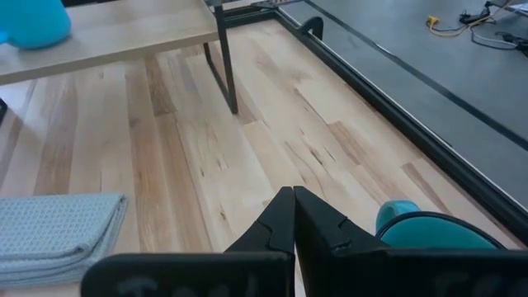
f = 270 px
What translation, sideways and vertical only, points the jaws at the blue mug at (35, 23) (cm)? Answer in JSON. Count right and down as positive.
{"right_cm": -29.3, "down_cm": -8.6}
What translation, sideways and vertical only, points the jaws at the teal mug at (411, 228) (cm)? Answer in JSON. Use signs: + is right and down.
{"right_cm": 11.1, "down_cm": 8.3}
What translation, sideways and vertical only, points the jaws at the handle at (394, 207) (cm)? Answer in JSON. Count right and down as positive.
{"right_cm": 11.2, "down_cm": 8.4}
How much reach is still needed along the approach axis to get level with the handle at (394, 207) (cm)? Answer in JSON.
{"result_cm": 12.0}
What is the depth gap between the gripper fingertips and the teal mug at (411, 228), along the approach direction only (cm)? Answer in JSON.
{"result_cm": 8.8}
